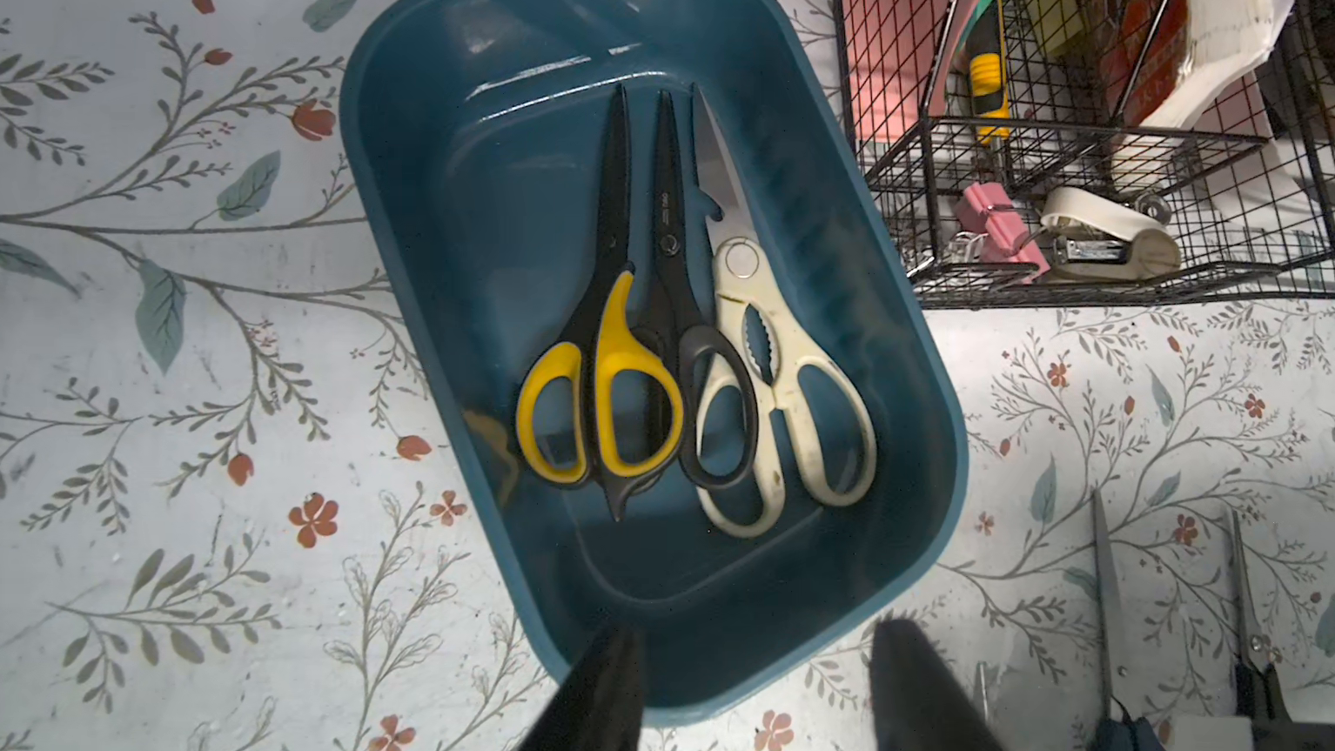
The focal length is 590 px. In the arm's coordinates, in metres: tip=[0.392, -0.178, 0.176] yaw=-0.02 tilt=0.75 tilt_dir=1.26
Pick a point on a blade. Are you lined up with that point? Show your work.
Blade: pixel (718, 173)
Spot straight below the gripper: (651, 544)
Error right in the picture ≈ 0.025 m
Error up in the picture ≈ 0.156 m
Picture right, in the arm's axes = (cos(yaw), sin(yaw)) = (cos(-0.02), sin(-0.02)) = (1.000, -0.020)
Picture up, in the arm's axes = (-sin(yaw), cos(yaw)) = (0.020, 1.000)
Move = error right * picture right + error up * picture up = 0.025 * (1.000, -0.020) + 0.156 * (0.020, 1.000) = (0.028, 0.155) m
Target = tip + move = (0.392, -0.178) + (0.028, 0.155) = (0.420, -0.023) m
Length of the move = sqrt(0.028^2 + 0.155^2) = 0.158 m
Lined up (within 0.02 m)? 0.158 >= 0.02, so no
